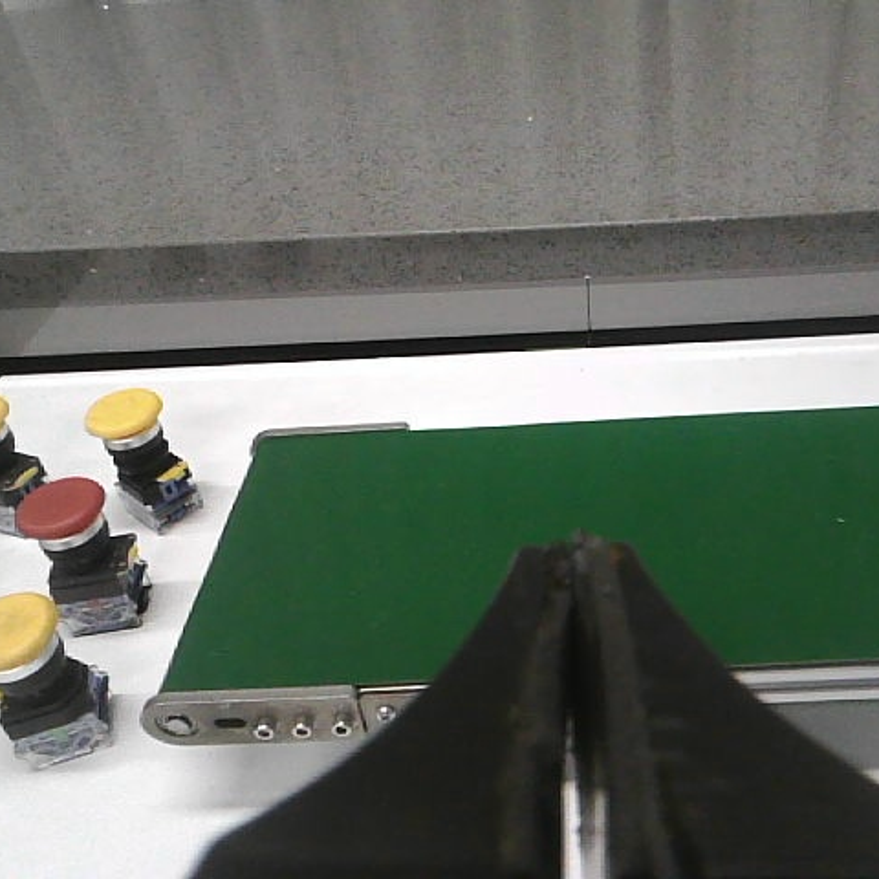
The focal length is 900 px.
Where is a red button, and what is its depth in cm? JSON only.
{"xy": [63, 508], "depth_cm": 41.1}
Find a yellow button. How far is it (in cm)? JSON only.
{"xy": [123, 412], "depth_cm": 46.9}
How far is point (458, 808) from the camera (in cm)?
6.2
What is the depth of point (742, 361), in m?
0.60
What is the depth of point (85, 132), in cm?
72.8
